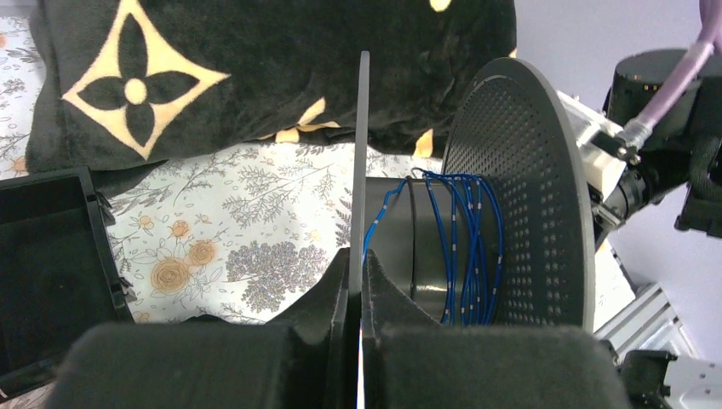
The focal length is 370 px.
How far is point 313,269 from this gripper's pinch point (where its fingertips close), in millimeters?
340

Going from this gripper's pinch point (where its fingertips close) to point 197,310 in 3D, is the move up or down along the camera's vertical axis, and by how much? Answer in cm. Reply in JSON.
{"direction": "down", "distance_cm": 9.7}

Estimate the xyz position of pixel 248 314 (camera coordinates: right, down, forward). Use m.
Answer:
(-0.135, 0.125, 0.431)

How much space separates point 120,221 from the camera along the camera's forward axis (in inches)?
16.22

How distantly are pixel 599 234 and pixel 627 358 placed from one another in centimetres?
36.4

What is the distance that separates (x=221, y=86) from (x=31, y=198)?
0.21 m

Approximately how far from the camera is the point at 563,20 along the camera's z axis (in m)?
0.73

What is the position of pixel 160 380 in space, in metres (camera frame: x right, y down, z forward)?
(-0.017, 0.015, 0.031)

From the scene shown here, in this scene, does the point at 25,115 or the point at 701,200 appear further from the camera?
the point at 25,115

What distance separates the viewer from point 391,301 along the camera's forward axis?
9.1 cm

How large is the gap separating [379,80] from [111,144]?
0.30 m

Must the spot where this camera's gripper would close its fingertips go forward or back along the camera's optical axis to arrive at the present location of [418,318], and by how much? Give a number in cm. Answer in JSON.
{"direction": "back", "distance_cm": 6.8}

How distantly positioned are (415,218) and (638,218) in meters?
0.77

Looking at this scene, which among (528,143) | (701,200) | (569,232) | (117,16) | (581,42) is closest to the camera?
(569,232)

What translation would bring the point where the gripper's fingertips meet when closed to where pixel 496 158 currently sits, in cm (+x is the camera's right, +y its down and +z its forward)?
(6.2, -4.1, 1.4)

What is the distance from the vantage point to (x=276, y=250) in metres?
0.47

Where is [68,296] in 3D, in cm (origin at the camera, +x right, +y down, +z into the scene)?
(-30.0, 9.0, 36.9)

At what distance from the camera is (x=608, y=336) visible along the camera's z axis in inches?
24.92

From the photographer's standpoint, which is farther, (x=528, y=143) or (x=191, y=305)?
(x=191, y=305)

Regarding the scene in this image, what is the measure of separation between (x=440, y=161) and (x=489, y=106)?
0.45 metres

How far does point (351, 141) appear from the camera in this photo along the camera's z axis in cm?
56.1

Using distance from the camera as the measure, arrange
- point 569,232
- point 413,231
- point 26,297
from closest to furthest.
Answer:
point 569,232 → point 413,231 → point 26,297

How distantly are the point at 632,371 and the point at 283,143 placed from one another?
1.846ft

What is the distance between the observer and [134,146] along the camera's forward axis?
0.38 metres

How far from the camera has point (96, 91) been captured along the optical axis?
33.7cm

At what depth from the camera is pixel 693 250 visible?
2.183 feet

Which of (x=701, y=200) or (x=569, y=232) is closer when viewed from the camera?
(x=569, y=232)
